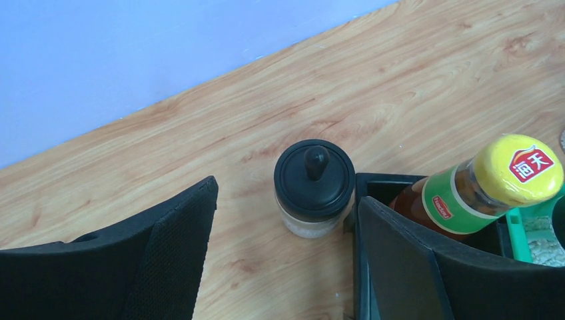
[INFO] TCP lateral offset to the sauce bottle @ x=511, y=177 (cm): right: 9.8
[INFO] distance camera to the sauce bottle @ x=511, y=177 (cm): 12.4
